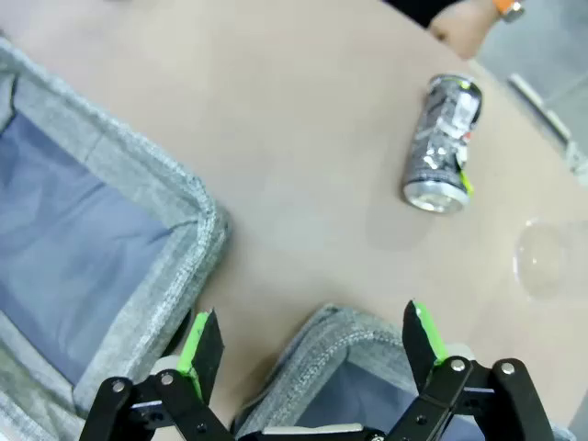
Prompt: What's the z-distance of the dark can at (443, 141) from the camera?
A. 23.3 cm
B. 46.1 cm
Response: A.

Prompt: Say how far point (81, 306) is from the dark can at (443, 141).
A. 15.7 cm
B. 8.1 cm
C. 4.1 cm
D. 30.6 cm
Response: D.

Prompt: Quick check: how far is point (180, 283) from point (378, 246)?
A. 26.5 cm
B. 15.8 cm
Response: B.

Prompt: What's the range from the camera to point (180, 283)?
A. 29.3 cm
B. 53.3 cm
C. 8.9 cm
D. 16.1 cm
Response: D.

Prompt: Depth ordering question: point (81, 306) in front of point (337, 19) relative to the camera?
A. Yes
B. No
Response: A.

Prompt: Verify: point (79, 321) has smaller depth from the camera than point (177, 34).
A. Yes
B. No
Response: A.

